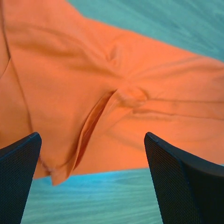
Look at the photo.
The real-world distance between the orange-red t-shirt at [64, 79] and the spot at [64, 186] is approximately 15 centimeters.
distance from the spot at [113, 39] to the spot at [87, 138] is roughly 15 centimeters
The z-distance from the camera to the orange-red t-shirt at [64, 79] is 24 centimeters.
The distance from the camera to the spot at [212, 48] is 40 centimeters.
Compared with the spot at [64, 186], the spot at [132, 119] is farther from the lens by 5 centimeters.
From the viewpoint of this photo, the spot at [87, 138] is 26 centimeters away.
The range from the camera to the spot at [113, 39] is 27 centimeters.
